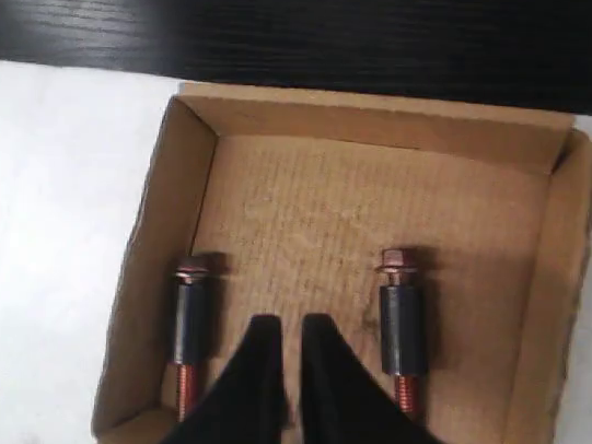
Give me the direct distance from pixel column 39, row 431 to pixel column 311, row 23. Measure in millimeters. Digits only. 256
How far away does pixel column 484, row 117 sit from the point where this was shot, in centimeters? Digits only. 20.0
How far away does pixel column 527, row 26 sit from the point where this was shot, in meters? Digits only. 0.235
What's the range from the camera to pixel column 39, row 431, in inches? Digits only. 11.4
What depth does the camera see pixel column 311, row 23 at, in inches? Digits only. 10.6
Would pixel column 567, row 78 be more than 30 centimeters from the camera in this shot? no
